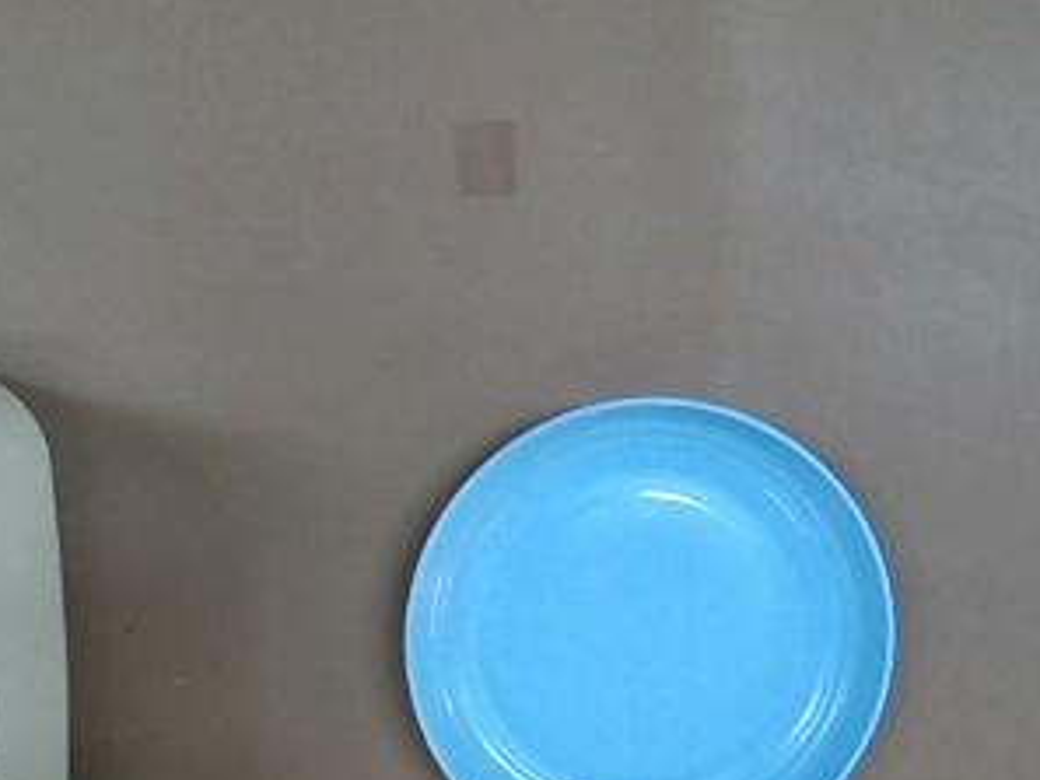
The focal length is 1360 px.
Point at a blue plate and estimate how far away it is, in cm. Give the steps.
Location: (649, 620)
Opposite edges: (407, 638), (894, 638)
Apparent size = 894 − 407 = 487 px
Physical size ≈ 19.9 cm
Depth = focal length × physical size ÷ apparent size = 1360 × 19.9 ÷ 487 = 55.6 cm
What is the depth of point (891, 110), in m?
0.544
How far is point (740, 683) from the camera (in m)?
0.567
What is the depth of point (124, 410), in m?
0.560
